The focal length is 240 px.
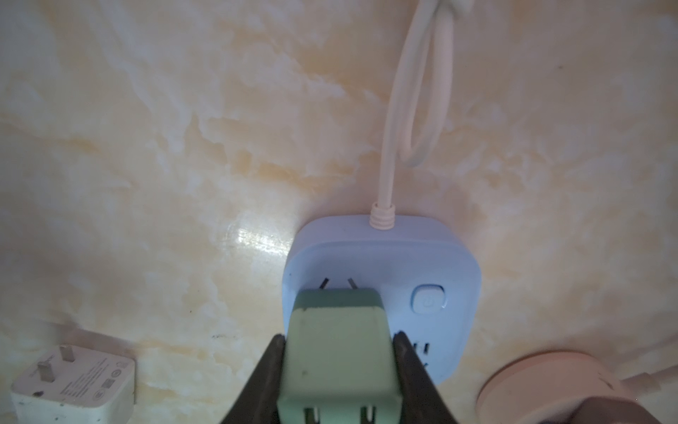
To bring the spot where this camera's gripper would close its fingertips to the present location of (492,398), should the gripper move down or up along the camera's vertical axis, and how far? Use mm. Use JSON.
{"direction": "down", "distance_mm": 79}

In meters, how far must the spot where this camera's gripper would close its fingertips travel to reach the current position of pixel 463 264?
0.07

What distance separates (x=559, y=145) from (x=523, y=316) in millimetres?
107

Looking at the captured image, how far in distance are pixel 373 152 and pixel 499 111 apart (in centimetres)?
5.9

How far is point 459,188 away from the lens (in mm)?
123

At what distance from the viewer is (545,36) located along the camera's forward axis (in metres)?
0.10

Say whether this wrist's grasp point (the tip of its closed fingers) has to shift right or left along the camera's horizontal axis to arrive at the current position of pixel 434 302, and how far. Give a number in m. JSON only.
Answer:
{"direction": "right", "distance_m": 0.047}

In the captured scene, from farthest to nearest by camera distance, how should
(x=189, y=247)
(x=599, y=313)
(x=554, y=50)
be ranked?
(x=599, y=313) → (x=189, y=247) → (x=554, y=50)

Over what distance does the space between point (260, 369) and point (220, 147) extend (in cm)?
9.2

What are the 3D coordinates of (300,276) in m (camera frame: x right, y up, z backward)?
(-0.016, -0.027, -0.107)

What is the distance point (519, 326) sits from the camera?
163 millimetres

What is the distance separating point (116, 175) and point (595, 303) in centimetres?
29.3

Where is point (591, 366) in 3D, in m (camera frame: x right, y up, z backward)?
(0.175, -0.098, -0.162)

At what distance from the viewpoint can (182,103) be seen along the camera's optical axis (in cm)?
10.7

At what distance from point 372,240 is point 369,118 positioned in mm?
52

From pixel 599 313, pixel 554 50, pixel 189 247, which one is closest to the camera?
pixel 554 50

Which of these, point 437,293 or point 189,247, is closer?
point 437,293

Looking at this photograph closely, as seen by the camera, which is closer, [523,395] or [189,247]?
[189,247]

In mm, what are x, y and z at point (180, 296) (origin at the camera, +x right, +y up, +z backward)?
(-100, -50, -151)

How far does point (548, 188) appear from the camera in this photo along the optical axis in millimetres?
124

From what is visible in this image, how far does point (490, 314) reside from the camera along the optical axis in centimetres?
15.8

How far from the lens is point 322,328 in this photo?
88 millimetres

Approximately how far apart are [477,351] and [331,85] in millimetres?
192

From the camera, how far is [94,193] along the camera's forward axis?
0.405ft

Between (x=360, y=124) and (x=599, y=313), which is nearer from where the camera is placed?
(x=360, y=124)

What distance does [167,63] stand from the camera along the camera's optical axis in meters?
0.10

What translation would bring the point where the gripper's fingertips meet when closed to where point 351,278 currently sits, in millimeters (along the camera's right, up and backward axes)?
(8, 23, -13)
